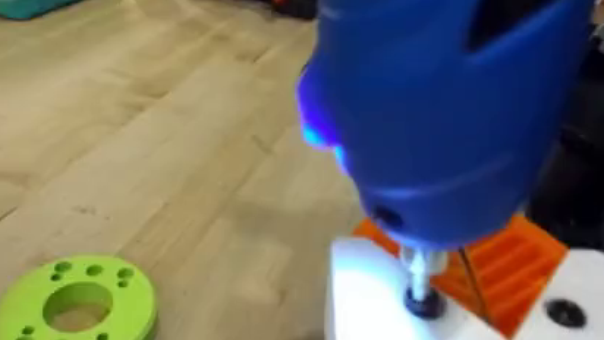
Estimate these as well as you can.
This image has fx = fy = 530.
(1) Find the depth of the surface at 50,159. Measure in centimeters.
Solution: 45.2
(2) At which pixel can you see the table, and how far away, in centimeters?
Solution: 137,151, 47.7 cm
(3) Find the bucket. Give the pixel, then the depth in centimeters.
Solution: Bucket not found
